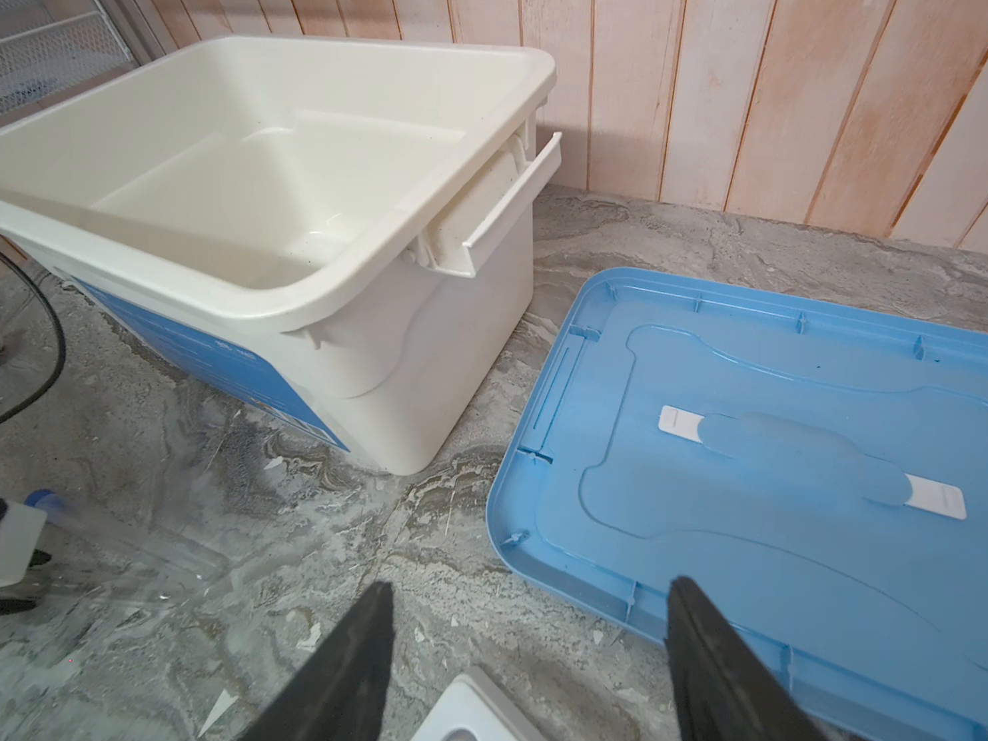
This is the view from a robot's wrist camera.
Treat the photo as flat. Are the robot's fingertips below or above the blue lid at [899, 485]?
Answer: below
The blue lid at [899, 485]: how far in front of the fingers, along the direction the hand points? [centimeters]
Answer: around 13.2 cm
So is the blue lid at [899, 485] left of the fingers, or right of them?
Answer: right
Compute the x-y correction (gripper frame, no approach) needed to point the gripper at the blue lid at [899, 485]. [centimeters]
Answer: 21.7 cm to the right; 9.4 cm down
